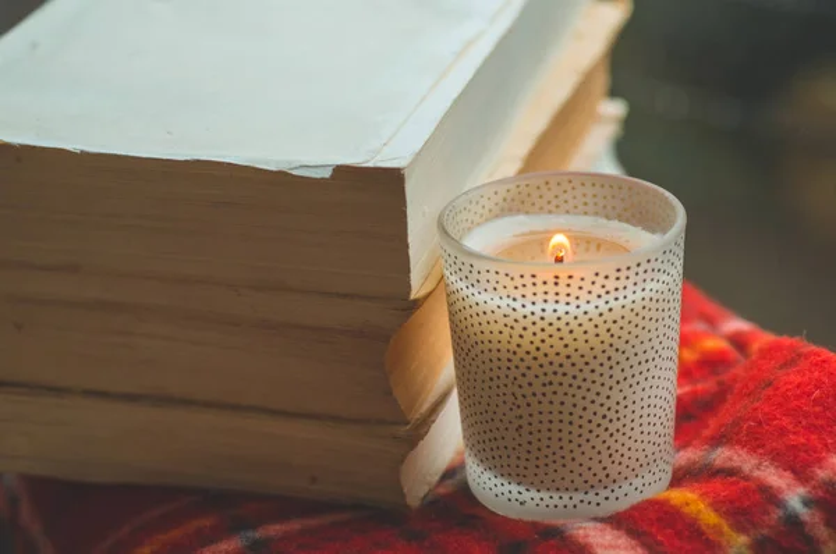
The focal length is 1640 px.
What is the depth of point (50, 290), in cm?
49.8
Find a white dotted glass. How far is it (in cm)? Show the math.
Location: (564, 343)
Endpoints: (562, 518), (567, 173)
Size in the image = sqrt((567 - 562)**2 + (518 - 173)**2) = 345 px
Actual size ~ 10.0 cm
Depth = focal length * actual size / size in the image = 1640 * 10.0 / 345 = 47.5 cm
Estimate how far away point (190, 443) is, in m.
0.521
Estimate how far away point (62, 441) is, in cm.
53.6
